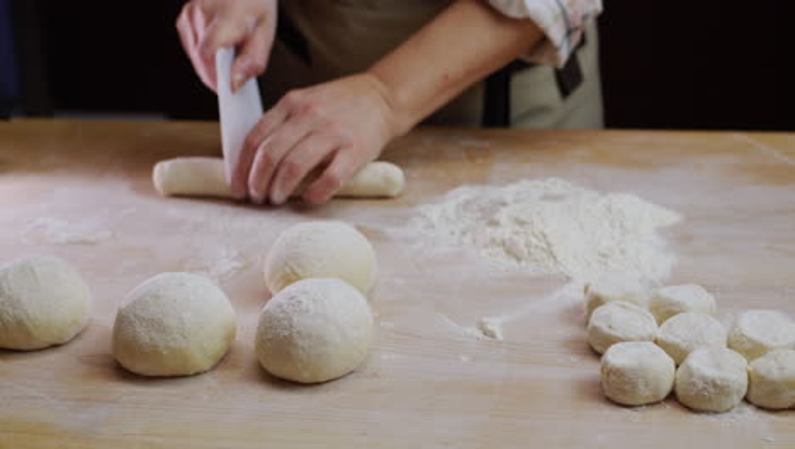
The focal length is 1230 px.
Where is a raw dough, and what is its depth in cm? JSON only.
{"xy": [216, 181], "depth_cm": 119.5}
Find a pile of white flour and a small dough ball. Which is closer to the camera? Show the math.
Pile of white flour: pixel (554, 227), depth ≈ 109.4 cm
Small dough ball: pixel (174, 325), depth ≈ 91.6 cm
Depths: 91.6 < 109.4
Closer: small dough ball
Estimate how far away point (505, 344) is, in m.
0.954
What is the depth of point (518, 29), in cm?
125.1
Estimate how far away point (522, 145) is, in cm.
133.2
